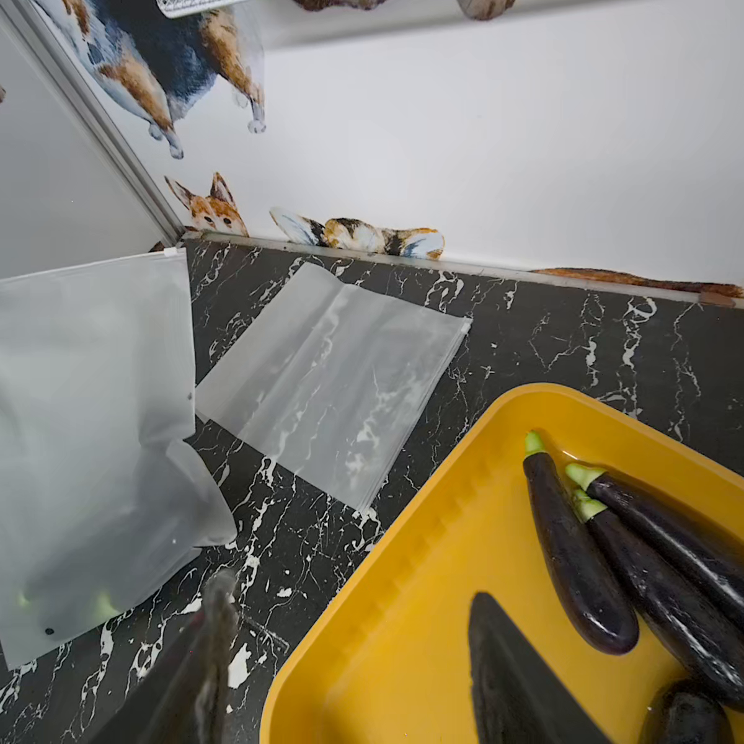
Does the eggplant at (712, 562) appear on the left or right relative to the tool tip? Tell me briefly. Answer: My answer: right.
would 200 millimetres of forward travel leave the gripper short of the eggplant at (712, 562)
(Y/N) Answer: N.
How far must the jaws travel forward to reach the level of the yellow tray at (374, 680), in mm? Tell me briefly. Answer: Something like 139 millimetres.
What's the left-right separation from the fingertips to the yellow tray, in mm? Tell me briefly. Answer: About 18 millimetres to the right.
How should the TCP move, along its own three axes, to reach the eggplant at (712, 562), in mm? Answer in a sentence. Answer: It's 248 millimetres to the right, 146 millimetres down and 143 millimetres forward.
